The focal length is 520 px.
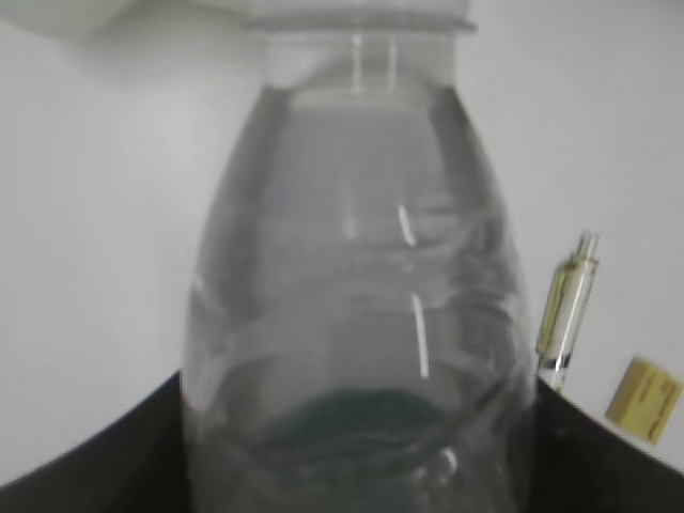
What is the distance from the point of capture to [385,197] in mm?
243

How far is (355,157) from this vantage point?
0.241m

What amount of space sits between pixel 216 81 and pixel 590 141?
6.84 inches

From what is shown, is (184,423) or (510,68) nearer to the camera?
(184,423)

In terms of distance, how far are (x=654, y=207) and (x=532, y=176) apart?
6.4 cm

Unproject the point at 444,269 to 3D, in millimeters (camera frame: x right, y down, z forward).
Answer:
(48, 15, 245)

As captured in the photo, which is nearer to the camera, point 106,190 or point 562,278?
point 106,190

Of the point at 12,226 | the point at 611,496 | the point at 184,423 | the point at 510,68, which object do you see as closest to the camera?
the point at 611,496

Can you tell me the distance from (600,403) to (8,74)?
299 mm

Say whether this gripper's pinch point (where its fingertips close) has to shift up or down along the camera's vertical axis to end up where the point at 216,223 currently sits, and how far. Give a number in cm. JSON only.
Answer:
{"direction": "up", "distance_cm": 4.1}

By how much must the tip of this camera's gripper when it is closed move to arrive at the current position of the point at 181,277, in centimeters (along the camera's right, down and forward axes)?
(-7.2, -1.8, 10.6)

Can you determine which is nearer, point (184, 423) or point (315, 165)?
point (184, 423)

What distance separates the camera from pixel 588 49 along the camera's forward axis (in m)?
0.247

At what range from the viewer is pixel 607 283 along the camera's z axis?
254mm

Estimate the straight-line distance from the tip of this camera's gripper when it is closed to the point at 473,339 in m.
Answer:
0.127

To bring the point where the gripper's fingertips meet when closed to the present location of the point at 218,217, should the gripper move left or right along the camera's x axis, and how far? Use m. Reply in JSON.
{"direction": "left", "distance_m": 0.057}

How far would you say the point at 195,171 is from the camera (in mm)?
225

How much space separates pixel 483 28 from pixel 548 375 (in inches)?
6.29

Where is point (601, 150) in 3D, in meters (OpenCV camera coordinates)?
(0.122, -0.041, 0.251)

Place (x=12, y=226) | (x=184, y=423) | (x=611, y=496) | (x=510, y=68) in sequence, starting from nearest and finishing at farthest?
(x=611, y=496)
(x=184, y=423)
(x=12, y=226)
(x=510, y=68)

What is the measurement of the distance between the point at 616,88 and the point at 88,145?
23.8cm

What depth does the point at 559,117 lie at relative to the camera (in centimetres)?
24.7

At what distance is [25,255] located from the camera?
217mm

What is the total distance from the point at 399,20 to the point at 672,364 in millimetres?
211

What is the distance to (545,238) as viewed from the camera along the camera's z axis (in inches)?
9.78

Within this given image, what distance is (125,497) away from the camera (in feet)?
0.211

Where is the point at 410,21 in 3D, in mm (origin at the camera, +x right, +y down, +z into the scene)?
(31, -96, 235)
